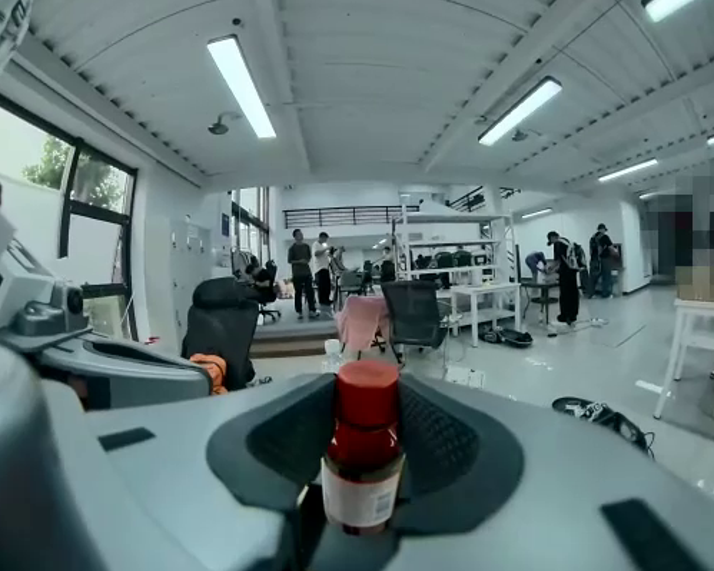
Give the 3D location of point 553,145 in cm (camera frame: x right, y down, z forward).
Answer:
(295.6, -210.5, 214.0)

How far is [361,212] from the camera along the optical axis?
15.055ft

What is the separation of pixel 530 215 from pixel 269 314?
592.3cm

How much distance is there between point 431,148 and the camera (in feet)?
8.927

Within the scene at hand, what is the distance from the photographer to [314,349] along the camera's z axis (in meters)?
2.795

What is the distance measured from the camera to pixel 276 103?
1.740 meters

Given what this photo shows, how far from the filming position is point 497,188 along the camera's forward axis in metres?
3.343

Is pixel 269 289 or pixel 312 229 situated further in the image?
pixel 312 229

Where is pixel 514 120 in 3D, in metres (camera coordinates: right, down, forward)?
(1.537, -1.616, 1.472)

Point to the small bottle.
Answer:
[364, 464]

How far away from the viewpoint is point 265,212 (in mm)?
4670

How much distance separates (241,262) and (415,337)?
159.58 inches

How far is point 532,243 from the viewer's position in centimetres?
380.7

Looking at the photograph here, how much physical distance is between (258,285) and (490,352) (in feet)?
12.833

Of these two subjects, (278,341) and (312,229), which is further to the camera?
(312,229)

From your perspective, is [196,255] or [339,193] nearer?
[196,255]

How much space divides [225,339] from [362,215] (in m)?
4.062

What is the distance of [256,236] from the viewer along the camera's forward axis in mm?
4682
